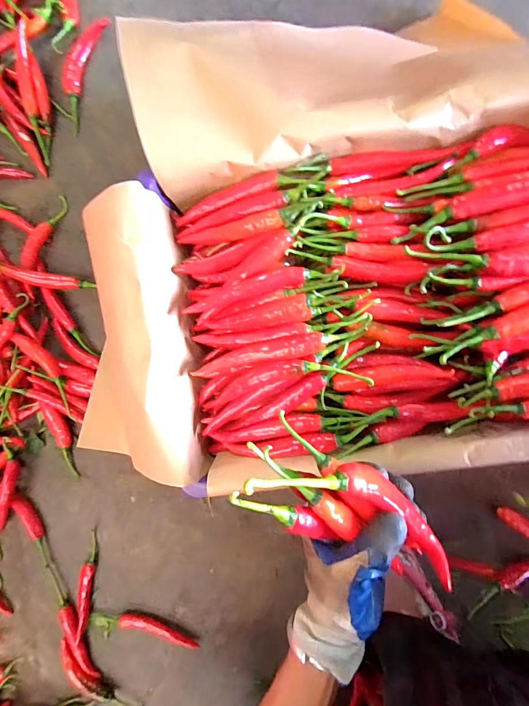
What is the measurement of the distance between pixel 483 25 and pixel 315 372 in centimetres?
46.8

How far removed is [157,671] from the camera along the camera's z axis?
1.630 ft

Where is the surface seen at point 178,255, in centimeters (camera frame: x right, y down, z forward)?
(-9.4, -10.6, 38.6)

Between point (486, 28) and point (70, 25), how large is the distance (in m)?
0.542

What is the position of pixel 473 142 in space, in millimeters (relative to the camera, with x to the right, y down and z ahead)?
(204, -206, 345)

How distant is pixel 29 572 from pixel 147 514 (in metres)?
0.203

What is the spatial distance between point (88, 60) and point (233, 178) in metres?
0.337

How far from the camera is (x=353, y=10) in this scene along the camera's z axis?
454 mm

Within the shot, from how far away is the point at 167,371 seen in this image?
345mm

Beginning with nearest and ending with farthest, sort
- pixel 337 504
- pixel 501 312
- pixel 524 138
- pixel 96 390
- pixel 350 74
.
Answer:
pixel 337 504
pixel 501 312
pixel 524 138
pixel 350 74
pixel 96 390

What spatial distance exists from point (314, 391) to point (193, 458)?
14.2 cm

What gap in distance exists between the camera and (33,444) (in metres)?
0.512

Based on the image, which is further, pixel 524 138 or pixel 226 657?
pixel 226 657

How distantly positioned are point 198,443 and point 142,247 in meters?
0.207

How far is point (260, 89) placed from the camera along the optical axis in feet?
1.101

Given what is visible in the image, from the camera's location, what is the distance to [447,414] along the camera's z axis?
0.334 meters

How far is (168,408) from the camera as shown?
34.7 cm

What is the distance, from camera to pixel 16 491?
50.4 cm

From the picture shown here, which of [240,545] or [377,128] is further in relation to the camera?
[240,545]

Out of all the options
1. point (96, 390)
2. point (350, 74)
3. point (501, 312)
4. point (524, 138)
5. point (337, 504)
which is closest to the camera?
point (337, 504)

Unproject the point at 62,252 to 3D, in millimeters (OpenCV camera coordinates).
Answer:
(-294, -145, 514)

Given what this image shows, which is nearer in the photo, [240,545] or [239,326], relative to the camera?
[239,326]

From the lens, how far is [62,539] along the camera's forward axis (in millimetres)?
508
